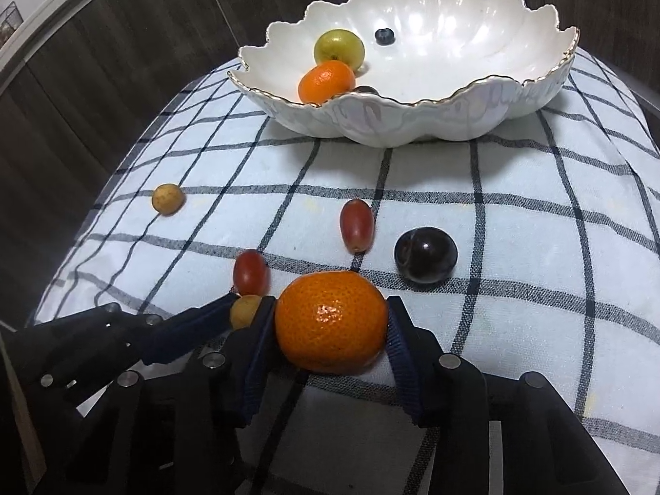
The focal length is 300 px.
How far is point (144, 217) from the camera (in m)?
0.235
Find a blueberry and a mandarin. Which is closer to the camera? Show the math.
Blueberry: pixel (384, 35), depth ≈ 28.6 cm
Mandarin: pixel (331, 320), depth ≈ 9.7 cm
Depths: 9.7 < 28.6
Closer to the camera: mandarin
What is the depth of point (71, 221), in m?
0.538
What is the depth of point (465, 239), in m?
0.142
